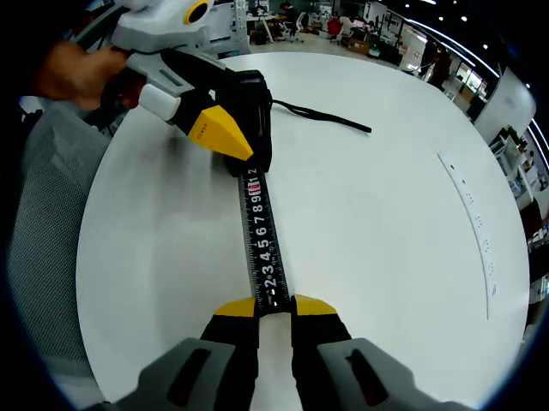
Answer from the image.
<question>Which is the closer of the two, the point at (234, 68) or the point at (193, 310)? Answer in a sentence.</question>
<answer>Weighing the point at (234, 68) against the point at (193, 310) for camera distance, the nearer is the point at (193, 310).</answer>
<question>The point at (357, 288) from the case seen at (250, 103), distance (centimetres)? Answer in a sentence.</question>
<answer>The vector from the point at (357, 288) to the case seen at (250, 103) has a length of 16.6 centimeters.</answer>
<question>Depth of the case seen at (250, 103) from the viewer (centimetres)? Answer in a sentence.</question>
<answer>The distance from the camera to the case seen at (250, 103) is 11.7 centimeters.</answer>
